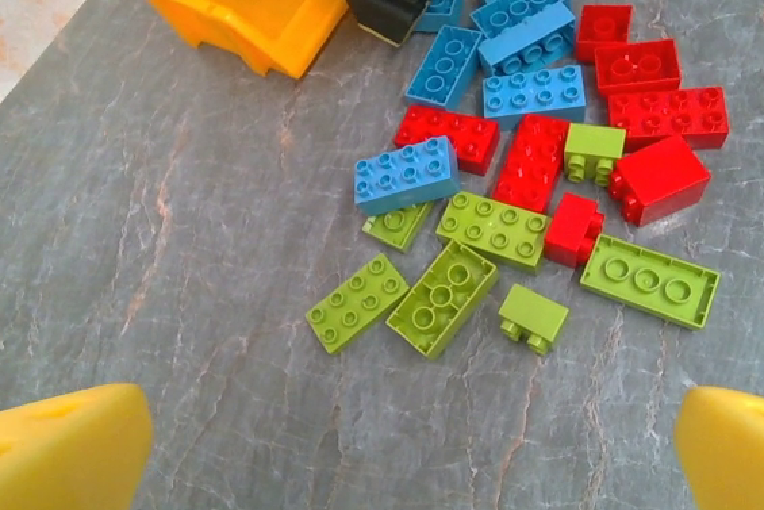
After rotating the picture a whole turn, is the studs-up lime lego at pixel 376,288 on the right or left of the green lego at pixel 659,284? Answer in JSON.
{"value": "left"}

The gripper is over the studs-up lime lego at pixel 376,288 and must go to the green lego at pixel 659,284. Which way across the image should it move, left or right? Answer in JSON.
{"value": "right"}

